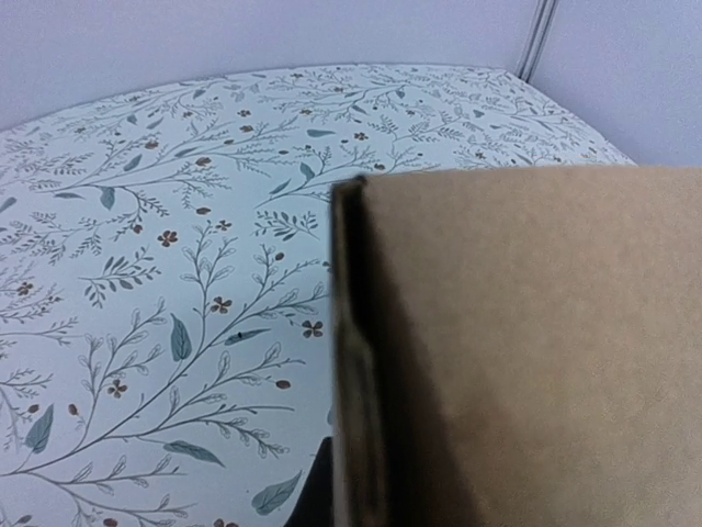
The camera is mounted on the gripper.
Query: What's the depth to the spot at (237, 346)?
Result: 21.7 cm
Query: What's the camera's distance to the spot at (507, 63)?
Result: 70.7 cm
Query: I need the depth offset of the spot at (364, 24) relative to the spot at (364, 138), please.
Result: 13.1 cm
Query: Which has the lower depth value, the spot at (158, 421) or the spot at (45, 103)?
Result: The spot at (158, 421)
Query: If you measured straight from the spot at (507, 63) to the spot at (237, 346) with a ruler, what would you get?
Result: 81.1 cm
Query: The spot at (185, 373) is less than 10 cm from camera, true?
Result: No
Query: Quick check: how far is the spot at (185, 373) from the spot at (364, 138)?
Result: 30.4 cm
